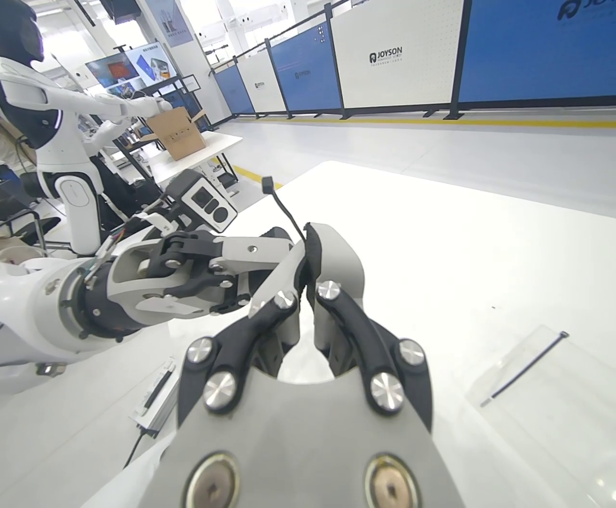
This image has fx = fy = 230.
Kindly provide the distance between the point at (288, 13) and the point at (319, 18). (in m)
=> about 2.23 meters
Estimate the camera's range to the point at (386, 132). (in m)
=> about 2.19 meters
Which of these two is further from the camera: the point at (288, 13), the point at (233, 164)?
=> the point at (288, 13)
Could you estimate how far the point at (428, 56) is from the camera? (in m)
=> about 1.90 meters
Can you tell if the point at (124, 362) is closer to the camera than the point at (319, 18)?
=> yes
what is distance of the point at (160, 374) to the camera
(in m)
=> about 1.01 meters
